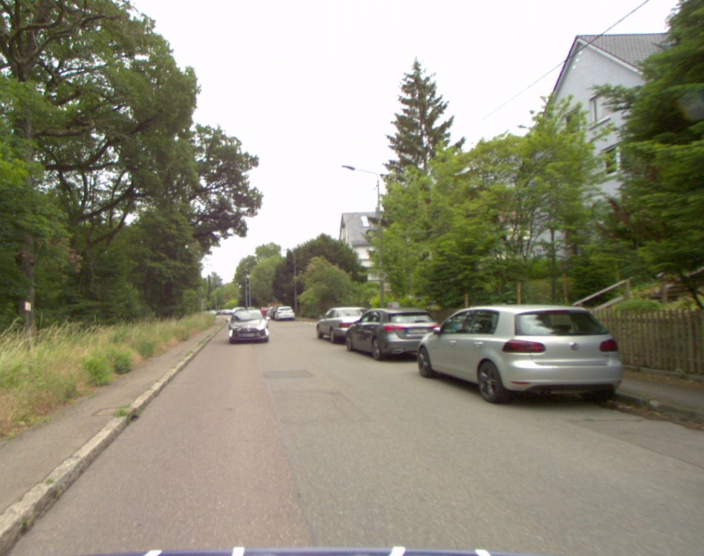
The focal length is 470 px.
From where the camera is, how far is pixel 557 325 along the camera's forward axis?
759 cm

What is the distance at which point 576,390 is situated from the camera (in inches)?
283

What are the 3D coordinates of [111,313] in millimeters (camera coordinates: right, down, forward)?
(-13949, 1958, 24957)

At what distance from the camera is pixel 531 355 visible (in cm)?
731

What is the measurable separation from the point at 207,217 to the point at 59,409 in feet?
131

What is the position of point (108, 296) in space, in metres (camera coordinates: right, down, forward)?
(-13.43, 0.91, 23.81)

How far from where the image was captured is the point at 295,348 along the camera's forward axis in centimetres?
1790

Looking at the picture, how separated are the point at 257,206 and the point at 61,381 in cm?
3755

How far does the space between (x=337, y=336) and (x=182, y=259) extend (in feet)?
74.5

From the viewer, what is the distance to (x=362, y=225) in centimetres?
7259

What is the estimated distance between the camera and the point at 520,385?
7165 millimetres

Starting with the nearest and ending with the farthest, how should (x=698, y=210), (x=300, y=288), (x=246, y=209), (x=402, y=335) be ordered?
(x=698, y=210) < (x=402, y=335) < (x=246, y=209) < (x=300, y=288)

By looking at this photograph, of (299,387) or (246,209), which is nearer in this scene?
(299,387)

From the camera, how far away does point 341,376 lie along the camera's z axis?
1125cm

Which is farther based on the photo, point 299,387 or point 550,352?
point 299,387

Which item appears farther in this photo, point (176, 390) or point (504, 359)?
point (176, 390)

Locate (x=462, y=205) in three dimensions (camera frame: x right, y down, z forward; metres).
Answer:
(3.89, -2.73, 20.01)

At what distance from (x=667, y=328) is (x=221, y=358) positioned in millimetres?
11036

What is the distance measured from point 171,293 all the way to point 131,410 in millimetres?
38160

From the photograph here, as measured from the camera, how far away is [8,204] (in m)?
13.7

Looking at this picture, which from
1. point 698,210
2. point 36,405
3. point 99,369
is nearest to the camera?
point 36,405

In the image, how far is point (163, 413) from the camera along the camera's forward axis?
7.00m

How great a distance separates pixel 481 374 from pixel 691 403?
2.79 m
